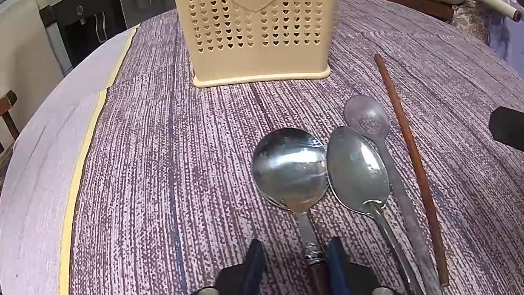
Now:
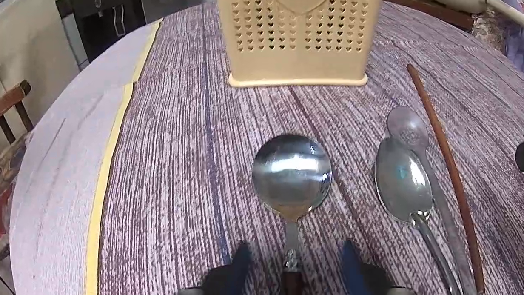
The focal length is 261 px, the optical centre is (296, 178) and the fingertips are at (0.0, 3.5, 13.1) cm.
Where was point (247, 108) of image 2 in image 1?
[207, 106]
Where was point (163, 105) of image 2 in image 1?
[131, 109]
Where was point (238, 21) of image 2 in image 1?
[197, 22]
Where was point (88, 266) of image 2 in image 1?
[61, 262]
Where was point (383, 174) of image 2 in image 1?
[335, 164]
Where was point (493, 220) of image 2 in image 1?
[461, 207]
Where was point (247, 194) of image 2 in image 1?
[201, 189]
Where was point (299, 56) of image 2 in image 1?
[258, 52]
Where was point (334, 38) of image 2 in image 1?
[291, 33]
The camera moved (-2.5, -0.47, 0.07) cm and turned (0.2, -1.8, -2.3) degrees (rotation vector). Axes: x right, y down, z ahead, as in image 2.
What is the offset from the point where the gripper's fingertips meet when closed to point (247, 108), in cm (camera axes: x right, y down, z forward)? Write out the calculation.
Same point in image 1: (207, 106)
Lens distortion: too large to triangulate
Estimated depth ~ 20.6 cm
Right of the camera ~ -4.0 cm
Down from the camera ~ -5.8 cm
From the fingertips = (right, down, depth) - fingertips = (-4.0, -5.8, 20.6) - (0.0, 3.5, 13.1) = (-4.0, -9.3, 7.5) cm
If I closed now, would that point be between the fingertips? no
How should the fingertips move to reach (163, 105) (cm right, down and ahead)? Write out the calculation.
Same point in image 1: (131, 109)
Lens distortion: too large to triangulate
Estimated depth ~ 21.3 cm
Right of the camera ~ -12.3 cm
Down from the camera ~ -6.8 cm
From the fingertips = (right, down, depth) - fingertips = (-12.3, -6.8, 21.3) - (0.0, 3.5, 13.1) = (-12.3, -10.3, 8.2) cm
If I closed now, would that point be between the fingertips? no
